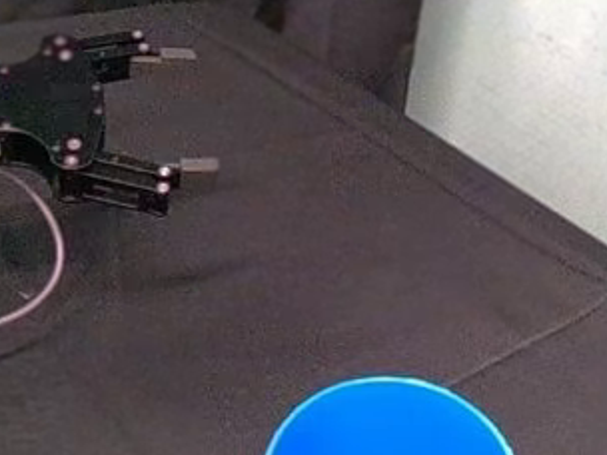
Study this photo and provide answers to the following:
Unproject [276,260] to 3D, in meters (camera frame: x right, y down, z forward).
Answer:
(-0.017, 0.021, 0.500)

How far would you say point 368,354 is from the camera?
43.3cm

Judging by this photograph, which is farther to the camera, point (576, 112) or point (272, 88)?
point (576, 112)

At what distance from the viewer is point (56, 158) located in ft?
1.196

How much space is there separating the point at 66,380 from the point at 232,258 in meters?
0.137

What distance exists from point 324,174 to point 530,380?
0.776ft

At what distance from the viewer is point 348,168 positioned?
1.985ft

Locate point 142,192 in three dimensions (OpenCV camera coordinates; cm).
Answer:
(-7.5, -1.6, 37.5)

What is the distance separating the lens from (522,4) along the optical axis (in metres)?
0.900

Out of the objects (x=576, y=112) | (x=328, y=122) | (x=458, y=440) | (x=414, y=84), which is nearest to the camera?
(x=458, y=440)

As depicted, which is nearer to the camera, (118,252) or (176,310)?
(176,310)

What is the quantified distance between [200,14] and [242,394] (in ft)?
1.794

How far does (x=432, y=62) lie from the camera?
1056mm

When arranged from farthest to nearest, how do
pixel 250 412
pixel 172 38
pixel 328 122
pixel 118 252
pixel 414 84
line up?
pixel 414 84 > pixel 172 38 > pixel 328 122 > pixel 118 252 > pixel 250 412

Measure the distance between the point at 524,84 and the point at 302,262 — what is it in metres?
0.532

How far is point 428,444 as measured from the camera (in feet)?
0.571

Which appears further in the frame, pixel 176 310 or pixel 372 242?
pixel 372 242

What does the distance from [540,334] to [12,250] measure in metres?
0.323

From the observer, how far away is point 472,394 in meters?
0.412

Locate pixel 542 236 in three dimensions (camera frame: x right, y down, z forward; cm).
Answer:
(16.7, 0.6, 54.5)

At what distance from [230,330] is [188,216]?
4.67 inches

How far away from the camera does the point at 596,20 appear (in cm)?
82.1

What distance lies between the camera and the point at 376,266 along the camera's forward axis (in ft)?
1.650
